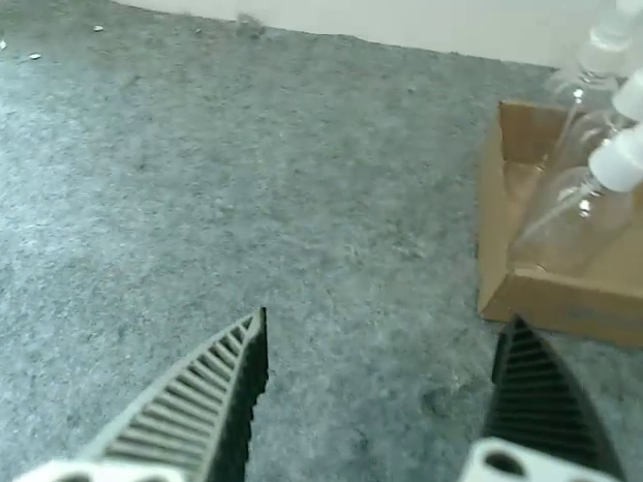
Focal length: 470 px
Between the cardboard box at (546, 293) and the spot at (213, 126), the one closer to the camera is the cardboard box at (546, 293).
Measured from the camera, the closer of the spot at (349, 279) and the spot at (545, 143) is the spot at (349, 279).
The distance from the camera to the spot at (269, 170) exceeds that to the spot at (545, 461) by 29.3 centimetres.
The camera sees the spot at (213, 35) at a depth of 48.1 centimetres.
Looking through the camera, the spot at (63, 65) is about 44.0 centimetres away.
Measured point to point, the spot at (269, 170) and the spot at (545, 143) are 22.5 centimetres apart.
The distance separating the cardboard box at (546, 293) and the spot at (545, 461) is roughly 22.6 centimetres.
